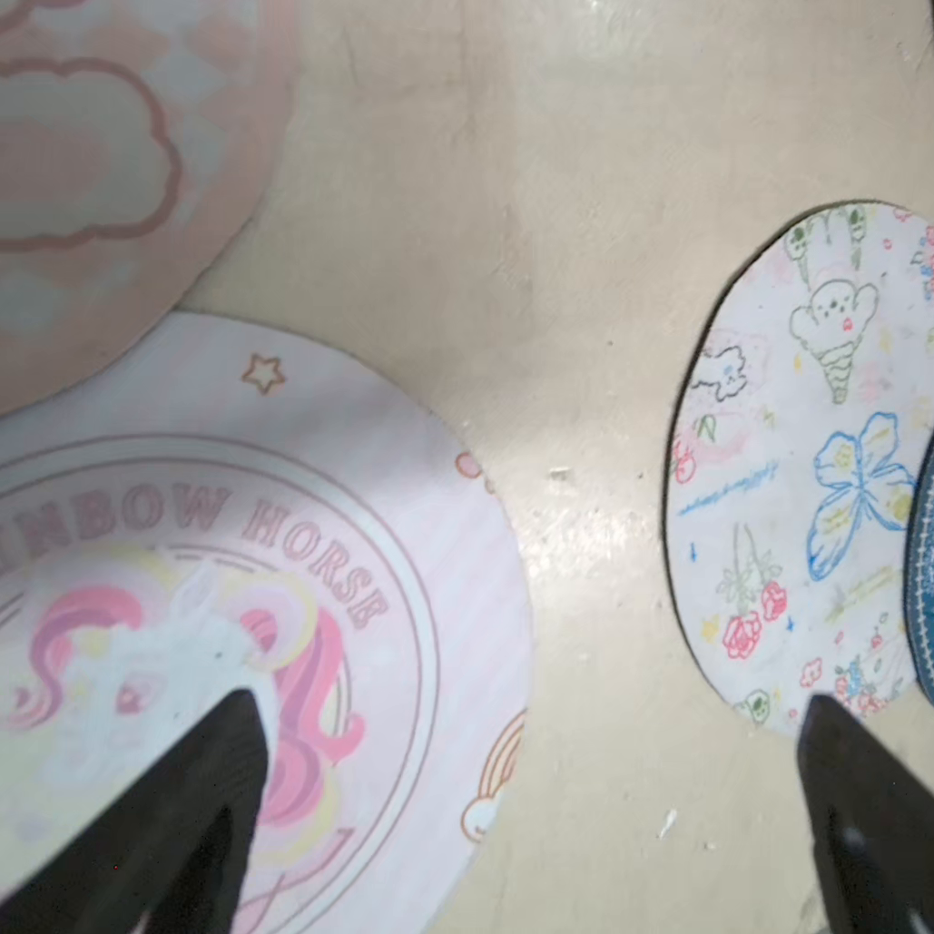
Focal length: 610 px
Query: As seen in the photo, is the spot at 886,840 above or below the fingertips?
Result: below
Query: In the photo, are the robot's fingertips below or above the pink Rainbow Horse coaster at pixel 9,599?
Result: below
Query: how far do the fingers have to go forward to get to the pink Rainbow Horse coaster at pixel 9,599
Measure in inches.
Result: 1.1 inches
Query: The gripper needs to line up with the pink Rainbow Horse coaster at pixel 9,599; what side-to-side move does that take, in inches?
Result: left: 4.3 inches
